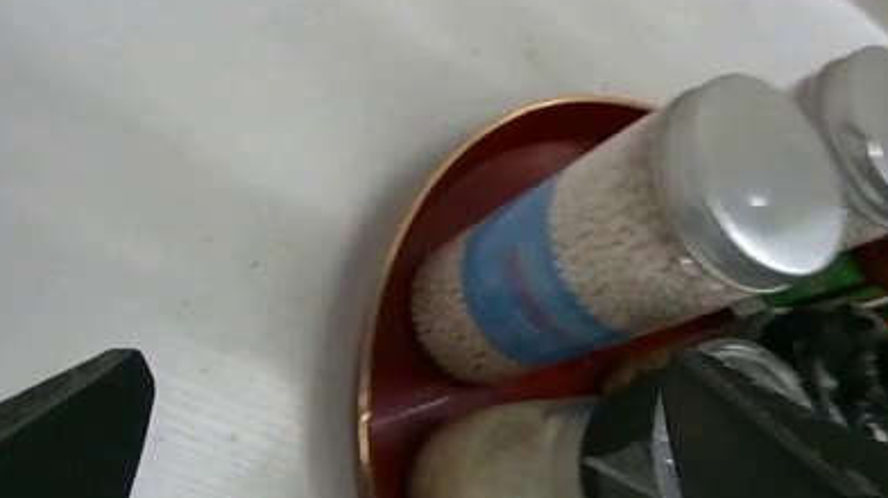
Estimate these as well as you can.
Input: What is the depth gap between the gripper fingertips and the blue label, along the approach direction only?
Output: roughly 8.7 centimeters
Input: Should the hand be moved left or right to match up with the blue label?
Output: right
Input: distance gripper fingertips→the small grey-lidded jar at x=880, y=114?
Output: roughly 19.4 centimeters
